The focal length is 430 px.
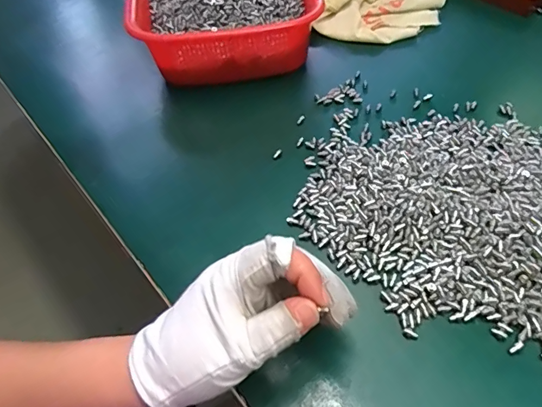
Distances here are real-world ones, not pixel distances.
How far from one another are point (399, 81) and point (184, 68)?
23.5 cm

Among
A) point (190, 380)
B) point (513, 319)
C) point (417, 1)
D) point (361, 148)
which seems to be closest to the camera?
point (190, 380)

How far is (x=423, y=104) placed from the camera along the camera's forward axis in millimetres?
431

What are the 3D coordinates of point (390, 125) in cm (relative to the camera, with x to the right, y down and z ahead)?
(11.8, -7.6, 41.2)

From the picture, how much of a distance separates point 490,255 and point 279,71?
0.29 m

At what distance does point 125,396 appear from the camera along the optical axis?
0.26 metres

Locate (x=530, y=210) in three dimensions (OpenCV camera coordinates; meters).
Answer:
(0.201, 0.006, 0.319)

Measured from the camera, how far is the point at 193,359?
0.779 feet

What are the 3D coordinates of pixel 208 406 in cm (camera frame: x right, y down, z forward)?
(-6.5, 21.5, 48.3)

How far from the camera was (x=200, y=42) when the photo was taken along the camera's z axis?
0.42m

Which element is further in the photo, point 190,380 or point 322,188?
point 322,188

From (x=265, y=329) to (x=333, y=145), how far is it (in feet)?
0.71

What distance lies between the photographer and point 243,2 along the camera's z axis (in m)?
0.48

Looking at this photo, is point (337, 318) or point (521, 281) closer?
point (337, 318)

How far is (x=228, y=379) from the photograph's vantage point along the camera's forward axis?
0.781 ft

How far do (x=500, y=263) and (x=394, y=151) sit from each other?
0.14m

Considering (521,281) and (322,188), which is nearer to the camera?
(521,281)

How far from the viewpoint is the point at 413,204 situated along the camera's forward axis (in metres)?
0.34

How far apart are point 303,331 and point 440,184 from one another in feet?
0.61

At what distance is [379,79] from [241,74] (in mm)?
152

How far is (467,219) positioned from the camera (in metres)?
0.33

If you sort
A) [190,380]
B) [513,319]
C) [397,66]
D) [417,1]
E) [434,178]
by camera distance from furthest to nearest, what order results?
[417,1]
[397,66]
[434,178]
[513,319]
[190,380]

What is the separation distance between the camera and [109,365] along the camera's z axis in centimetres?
27.2
